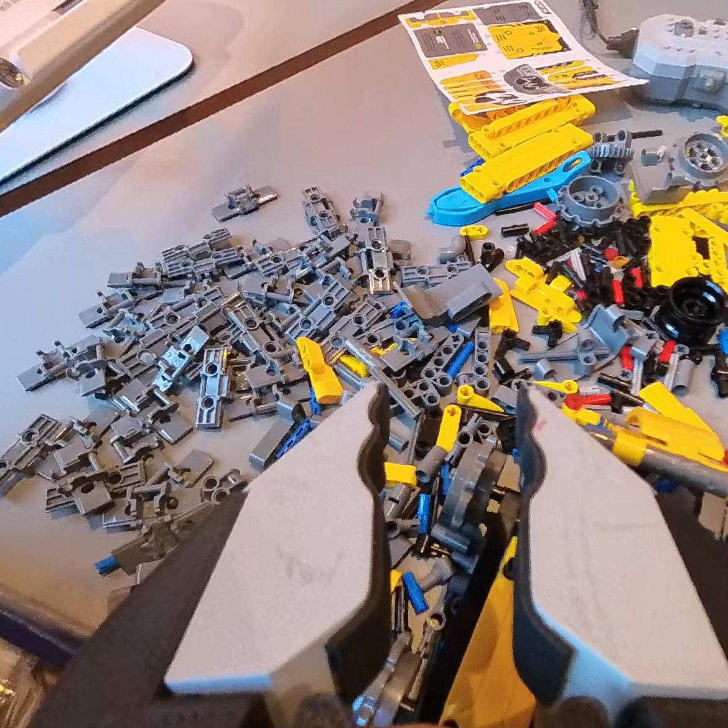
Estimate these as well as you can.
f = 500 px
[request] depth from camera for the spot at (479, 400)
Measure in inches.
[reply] 8.9 inches.
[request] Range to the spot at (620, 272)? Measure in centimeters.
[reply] 26.7 centimeters.
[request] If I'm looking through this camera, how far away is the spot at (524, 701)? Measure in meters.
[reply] 0.124 meters.
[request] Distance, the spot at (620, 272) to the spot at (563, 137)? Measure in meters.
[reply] 0.104 meters.
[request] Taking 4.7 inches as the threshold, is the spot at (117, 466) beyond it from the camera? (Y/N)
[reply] Y.
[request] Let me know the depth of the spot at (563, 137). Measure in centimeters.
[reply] 31.8 centimeters.
